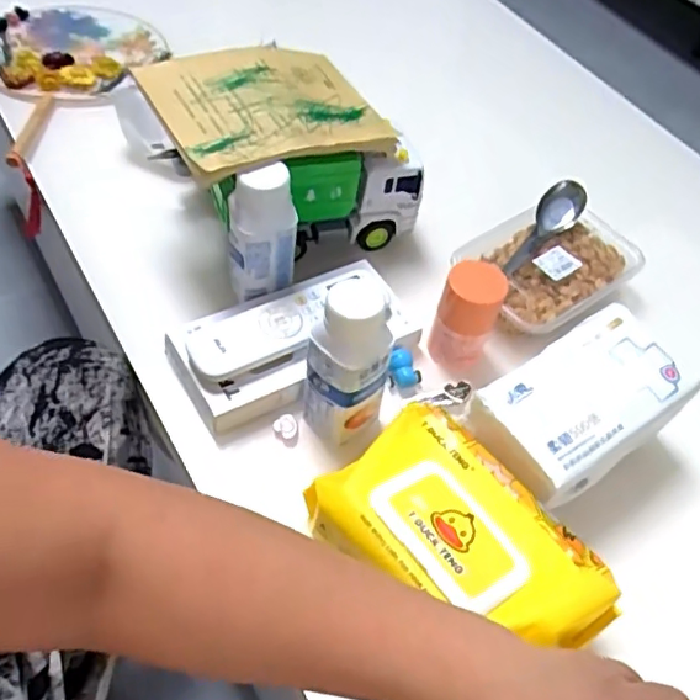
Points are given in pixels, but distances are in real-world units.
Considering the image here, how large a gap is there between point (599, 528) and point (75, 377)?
412 millimetres

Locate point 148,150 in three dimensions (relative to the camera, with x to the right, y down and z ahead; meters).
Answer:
(-0.202, -0.200, 0.702)

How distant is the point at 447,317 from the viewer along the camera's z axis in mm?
579

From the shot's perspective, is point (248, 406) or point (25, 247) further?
point (25, 247)

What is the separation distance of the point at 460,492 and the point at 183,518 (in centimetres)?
21.0

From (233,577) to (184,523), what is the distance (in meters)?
0.031

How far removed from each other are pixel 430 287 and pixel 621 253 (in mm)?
184

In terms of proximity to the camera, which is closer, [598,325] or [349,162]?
[598,325]

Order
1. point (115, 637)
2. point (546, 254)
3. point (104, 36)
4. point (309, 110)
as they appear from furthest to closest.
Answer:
point (104, 36)
point (546, 254)
point (309, 110)
point (115, 637)

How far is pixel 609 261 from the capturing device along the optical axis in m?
0.655

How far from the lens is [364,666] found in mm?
301

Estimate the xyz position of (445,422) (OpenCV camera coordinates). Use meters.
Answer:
(0.065, 0.049, 0.477)

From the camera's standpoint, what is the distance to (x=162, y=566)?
279mm

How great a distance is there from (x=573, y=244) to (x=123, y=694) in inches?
27.61

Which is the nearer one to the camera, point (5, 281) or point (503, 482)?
point (503, 482)

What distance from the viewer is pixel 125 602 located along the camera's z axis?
0.274 metres

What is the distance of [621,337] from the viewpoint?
0.526m

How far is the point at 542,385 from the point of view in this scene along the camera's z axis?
0.493 meters

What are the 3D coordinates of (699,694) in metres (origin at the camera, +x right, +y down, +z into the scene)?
(0.237, 0.234, 0.472)

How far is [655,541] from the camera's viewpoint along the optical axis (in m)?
0.523

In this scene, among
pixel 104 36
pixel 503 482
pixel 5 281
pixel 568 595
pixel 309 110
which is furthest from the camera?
pixel 5 281

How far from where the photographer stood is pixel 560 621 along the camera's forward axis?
392 millimetres

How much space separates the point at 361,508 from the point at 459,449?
83 mm
